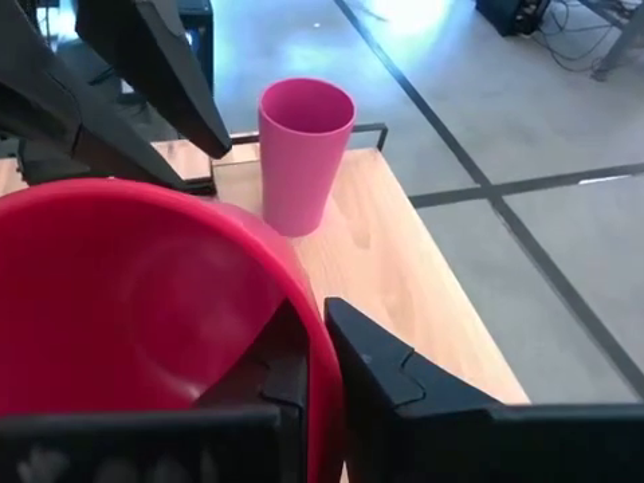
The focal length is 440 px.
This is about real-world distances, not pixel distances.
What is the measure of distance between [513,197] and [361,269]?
5.932ft

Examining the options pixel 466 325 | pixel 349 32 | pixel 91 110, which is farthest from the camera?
pixel 349 32

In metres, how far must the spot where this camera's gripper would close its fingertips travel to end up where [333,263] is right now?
0.317

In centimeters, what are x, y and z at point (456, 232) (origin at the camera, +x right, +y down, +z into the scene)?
(54.4, -3.5, 183.4)

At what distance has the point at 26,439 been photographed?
32mm

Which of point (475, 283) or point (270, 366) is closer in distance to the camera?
point (270, 366)

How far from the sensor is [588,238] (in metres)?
1.916

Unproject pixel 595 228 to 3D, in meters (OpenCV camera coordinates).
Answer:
(1.160, -0.054, 1.961)

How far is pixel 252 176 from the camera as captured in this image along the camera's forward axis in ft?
1.626

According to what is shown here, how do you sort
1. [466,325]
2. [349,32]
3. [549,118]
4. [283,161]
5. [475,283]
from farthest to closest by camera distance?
1. [349,32]
2. [549,118]
3. [475,283]
4. [466,325]
5. [283,161]

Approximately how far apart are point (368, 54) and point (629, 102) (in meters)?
1.589

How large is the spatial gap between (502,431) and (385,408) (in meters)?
0.027

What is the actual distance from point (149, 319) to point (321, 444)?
82 millimetres

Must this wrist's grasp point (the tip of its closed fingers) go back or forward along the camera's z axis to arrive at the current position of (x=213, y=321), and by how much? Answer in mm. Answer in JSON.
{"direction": "forward", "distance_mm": 34}

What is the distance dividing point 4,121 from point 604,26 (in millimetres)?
4333

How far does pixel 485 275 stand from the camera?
1.703 metres

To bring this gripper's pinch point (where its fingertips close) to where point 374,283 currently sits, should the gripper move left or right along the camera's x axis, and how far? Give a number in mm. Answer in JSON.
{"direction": "right", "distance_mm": 48}

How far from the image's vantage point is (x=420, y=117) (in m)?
2.383

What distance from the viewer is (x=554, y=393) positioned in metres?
1.431

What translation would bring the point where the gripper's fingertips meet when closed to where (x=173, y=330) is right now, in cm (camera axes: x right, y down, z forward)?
(-5.0, 1.1, 3.1)

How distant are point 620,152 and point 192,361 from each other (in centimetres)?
279.2

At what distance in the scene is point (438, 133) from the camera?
7.577 feet

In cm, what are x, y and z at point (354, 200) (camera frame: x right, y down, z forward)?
(3.5, -4.5, 49.0)

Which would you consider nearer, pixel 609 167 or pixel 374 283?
pixel 374 283

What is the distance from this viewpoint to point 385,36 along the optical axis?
2.955 meters

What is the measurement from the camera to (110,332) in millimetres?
129

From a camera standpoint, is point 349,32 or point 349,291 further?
point 349,32
